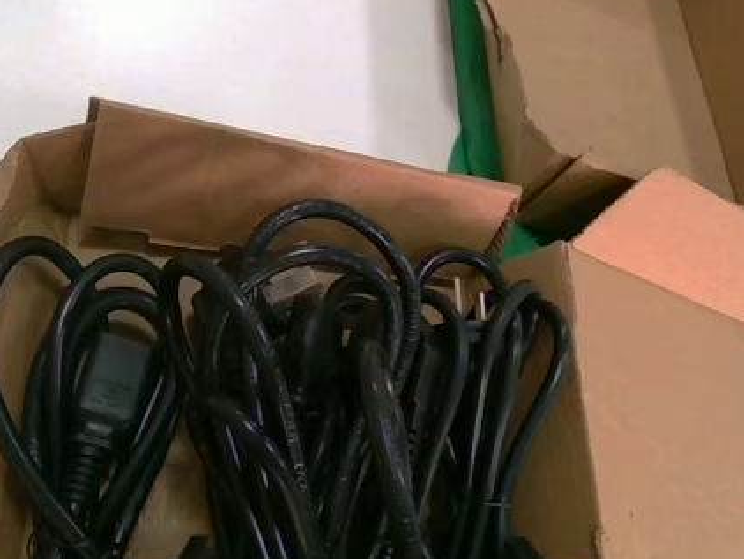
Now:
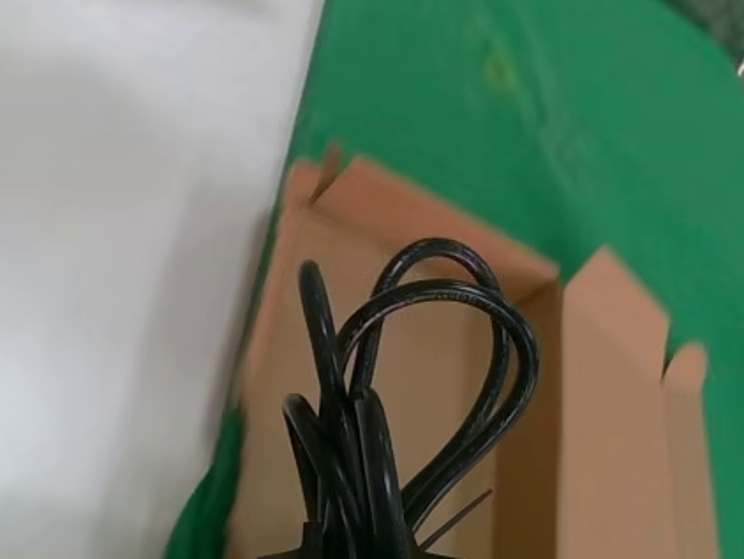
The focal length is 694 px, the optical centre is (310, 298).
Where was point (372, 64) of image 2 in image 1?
out of view
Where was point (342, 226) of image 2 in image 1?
out of view
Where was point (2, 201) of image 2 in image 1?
out of view
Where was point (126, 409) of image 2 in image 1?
[372, 80]
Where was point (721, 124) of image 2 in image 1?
out of view
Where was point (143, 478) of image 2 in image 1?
[406, 137]
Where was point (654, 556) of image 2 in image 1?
out of view
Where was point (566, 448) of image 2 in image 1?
out of view
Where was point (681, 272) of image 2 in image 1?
out of view
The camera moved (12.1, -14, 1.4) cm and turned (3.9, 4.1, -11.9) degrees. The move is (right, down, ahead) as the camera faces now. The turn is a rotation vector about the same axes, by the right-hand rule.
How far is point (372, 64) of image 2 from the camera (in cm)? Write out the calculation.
Same point in image 1: out of view, so can't triangulate
Depth: about 53.7 cm
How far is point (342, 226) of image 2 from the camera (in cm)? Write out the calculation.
Same point in image 1: out of view, so can't triangulate
Depth: about 45.6 cm
